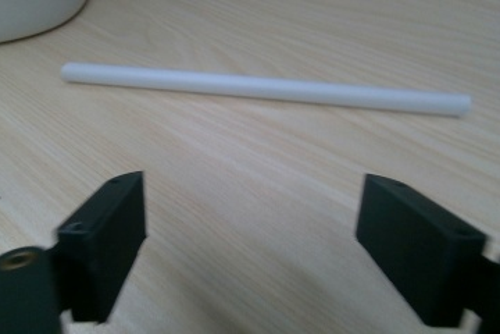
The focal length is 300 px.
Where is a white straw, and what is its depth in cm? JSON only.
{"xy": [261, 86], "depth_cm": 17.3}
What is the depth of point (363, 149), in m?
0.156
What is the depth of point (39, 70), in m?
0.190
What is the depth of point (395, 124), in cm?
16.5
